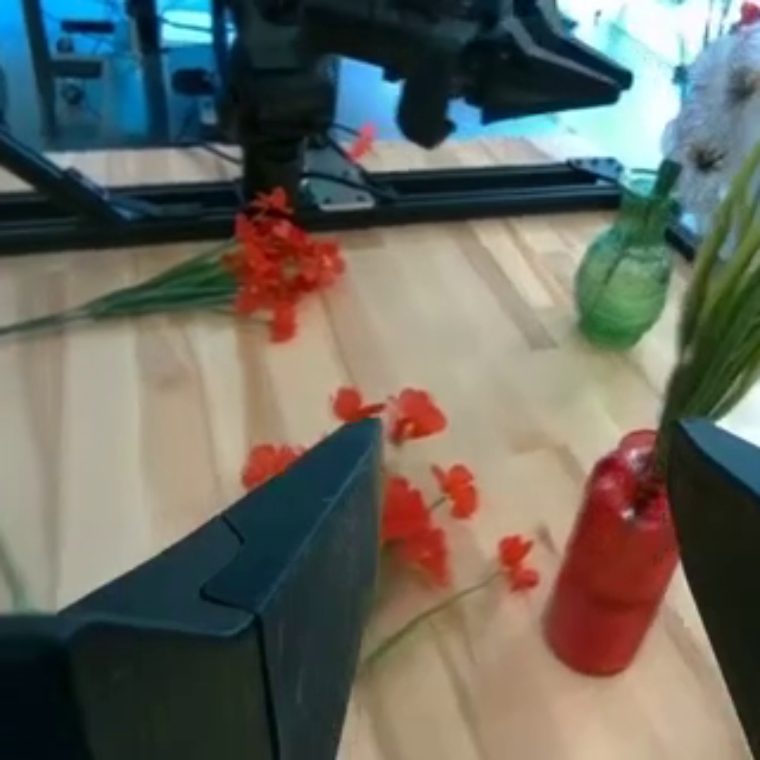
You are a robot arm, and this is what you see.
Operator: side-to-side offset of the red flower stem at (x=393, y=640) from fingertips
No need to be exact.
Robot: Left by 5 centimeters
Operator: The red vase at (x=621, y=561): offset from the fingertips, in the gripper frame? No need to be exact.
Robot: Right by 6 centimeters, then down by 16 centimeters, then forward by 19 centimeters
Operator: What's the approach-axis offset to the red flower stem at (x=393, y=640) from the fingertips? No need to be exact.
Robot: Approximately 21 centimeters
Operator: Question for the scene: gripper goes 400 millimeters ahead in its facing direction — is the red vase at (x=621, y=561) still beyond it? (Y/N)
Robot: N
